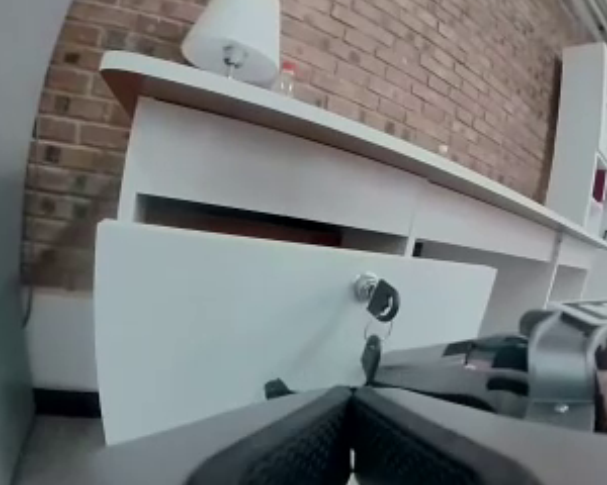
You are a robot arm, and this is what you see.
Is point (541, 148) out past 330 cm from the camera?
nope
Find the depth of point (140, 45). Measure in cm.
about 62.2 cm
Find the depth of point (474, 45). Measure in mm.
about 1014 mm
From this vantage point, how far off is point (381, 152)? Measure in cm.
about 27.5 cm
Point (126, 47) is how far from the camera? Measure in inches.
about 24.0 in
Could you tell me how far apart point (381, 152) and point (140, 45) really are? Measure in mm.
about 697 mm
